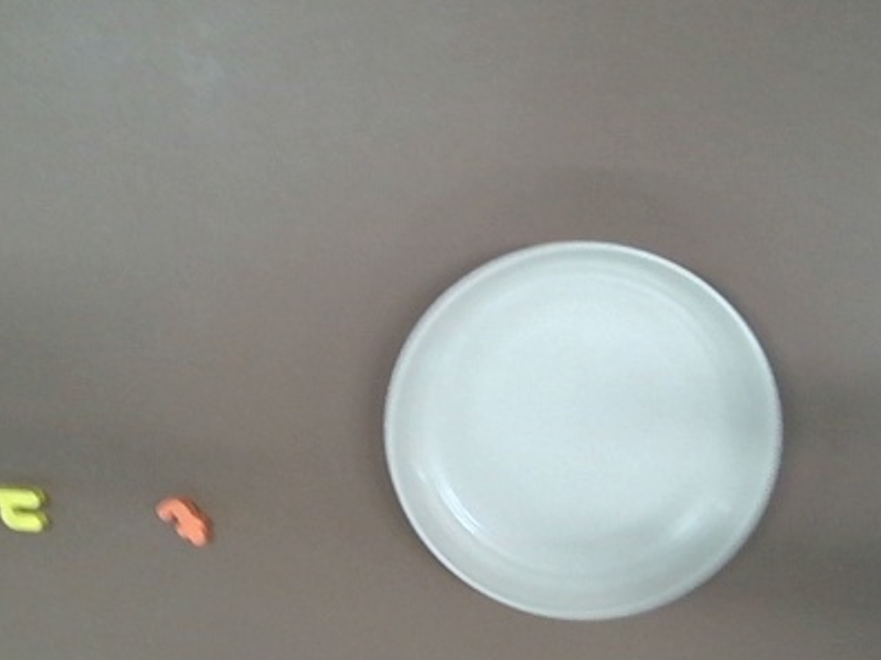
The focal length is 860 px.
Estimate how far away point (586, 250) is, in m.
0.423
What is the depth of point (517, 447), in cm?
46.5
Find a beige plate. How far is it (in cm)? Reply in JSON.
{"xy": [581, 430], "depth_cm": 46.0}
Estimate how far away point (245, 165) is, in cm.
45.0
